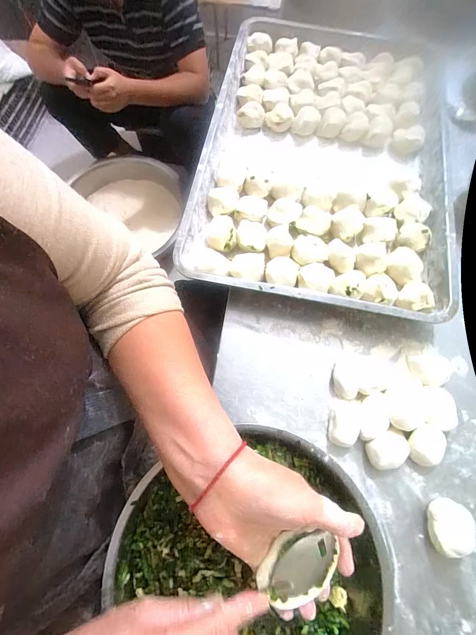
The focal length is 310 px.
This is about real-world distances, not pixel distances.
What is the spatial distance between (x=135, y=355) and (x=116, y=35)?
4.284 feet

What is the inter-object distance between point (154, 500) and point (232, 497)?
0.153m

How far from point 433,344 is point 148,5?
1262mm

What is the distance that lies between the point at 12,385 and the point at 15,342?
2.1 centimetres

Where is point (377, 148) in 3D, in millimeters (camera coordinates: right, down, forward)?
(250, -302, 549)

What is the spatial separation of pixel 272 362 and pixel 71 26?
4.780ft

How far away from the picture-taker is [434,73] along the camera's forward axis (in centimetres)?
55.7

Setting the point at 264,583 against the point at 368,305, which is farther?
the point at 368,305

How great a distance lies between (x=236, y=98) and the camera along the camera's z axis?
57.4 cm

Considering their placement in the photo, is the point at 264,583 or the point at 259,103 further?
the point at 259,103

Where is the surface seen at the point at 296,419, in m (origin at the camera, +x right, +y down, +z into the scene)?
(0.076, 0.133, 0.404)

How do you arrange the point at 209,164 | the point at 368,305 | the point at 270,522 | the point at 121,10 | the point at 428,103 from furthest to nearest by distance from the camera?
the point at 121,10 → the point at 428,103 → the point at 209,164 → the point at 368,305 → the point at 270,522

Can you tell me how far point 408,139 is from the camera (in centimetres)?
54.2

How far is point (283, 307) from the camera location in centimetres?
45.3

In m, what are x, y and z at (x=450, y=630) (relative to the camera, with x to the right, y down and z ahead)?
(0.230, 0.338, 0.339)

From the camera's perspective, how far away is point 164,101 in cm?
96.5

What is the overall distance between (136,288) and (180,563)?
25.4 centimetres

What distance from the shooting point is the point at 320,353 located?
1.415 feet

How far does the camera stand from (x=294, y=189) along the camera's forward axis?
0.483 meters

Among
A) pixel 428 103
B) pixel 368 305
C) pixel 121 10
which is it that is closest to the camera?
pixel 368 305

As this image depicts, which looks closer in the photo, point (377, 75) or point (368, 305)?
point (368, 305)

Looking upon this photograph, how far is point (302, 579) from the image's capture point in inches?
9.92

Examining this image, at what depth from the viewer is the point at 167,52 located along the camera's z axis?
1078mm
